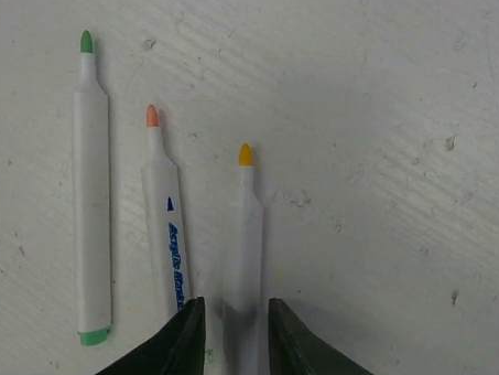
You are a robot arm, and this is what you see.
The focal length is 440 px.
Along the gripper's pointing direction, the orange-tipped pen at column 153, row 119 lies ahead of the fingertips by 1.6 inches.
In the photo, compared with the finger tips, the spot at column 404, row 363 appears lower.
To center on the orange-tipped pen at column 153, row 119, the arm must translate left.
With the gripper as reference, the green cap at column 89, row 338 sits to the left.
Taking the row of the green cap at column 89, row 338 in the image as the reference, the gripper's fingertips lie above it.
